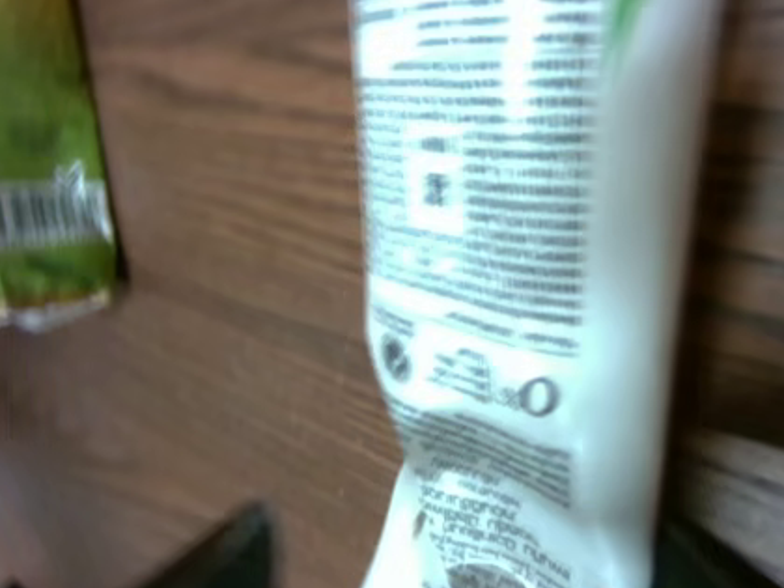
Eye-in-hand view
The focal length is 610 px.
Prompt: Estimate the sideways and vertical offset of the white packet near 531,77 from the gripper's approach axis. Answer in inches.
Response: You'd move 0.4 in right and 2.6 in up.

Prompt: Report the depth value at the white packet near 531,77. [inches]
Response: 3.3 in or so.

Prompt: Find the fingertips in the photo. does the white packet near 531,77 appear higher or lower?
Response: In the photo, the white packet near 531,77 appears higher than the fingertips.

